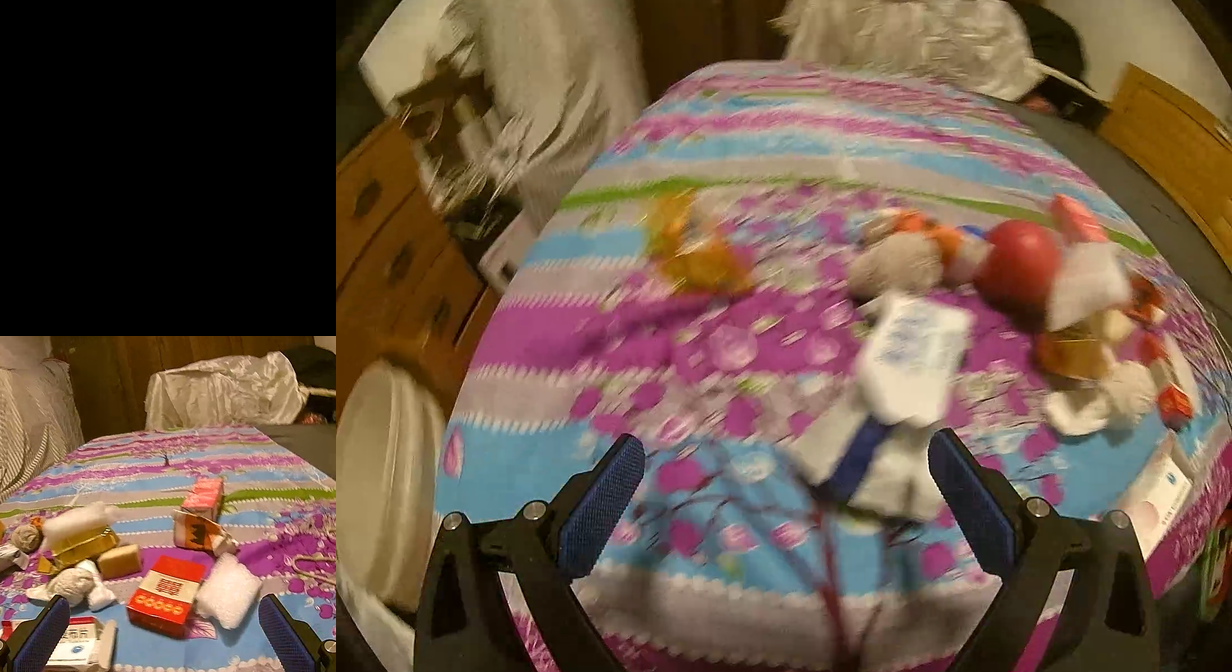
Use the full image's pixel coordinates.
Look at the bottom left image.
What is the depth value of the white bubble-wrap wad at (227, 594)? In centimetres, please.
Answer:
21.6
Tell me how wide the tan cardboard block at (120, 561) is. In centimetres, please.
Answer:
3.8
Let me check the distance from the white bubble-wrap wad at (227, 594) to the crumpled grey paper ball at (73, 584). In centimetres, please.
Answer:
16.2
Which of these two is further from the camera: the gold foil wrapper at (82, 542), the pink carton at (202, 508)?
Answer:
pink carton
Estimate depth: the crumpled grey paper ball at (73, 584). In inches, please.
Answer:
9.4
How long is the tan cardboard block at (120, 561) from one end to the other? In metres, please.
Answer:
0.054
